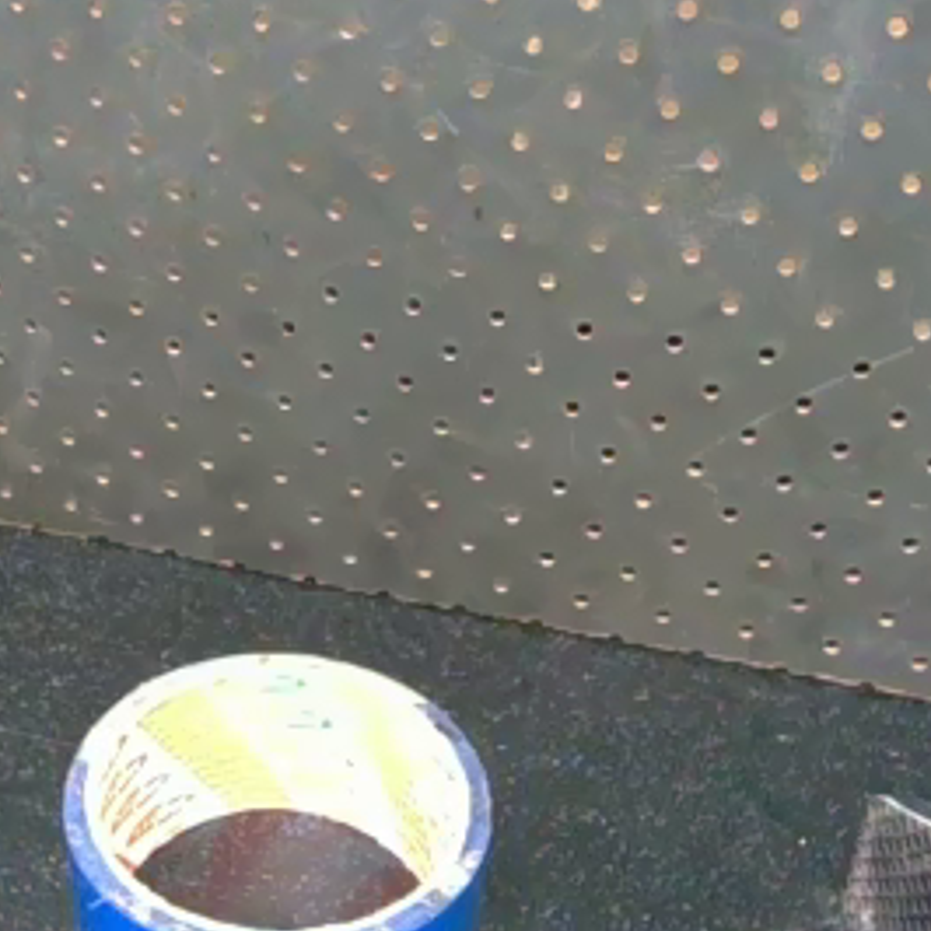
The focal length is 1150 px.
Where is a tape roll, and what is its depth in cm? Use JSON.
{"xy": [260, 736], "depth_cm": 29.8}
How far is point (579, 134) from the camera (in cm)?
31.4
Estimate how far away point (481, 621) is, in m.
0.39
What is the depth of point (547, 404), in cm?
35.0
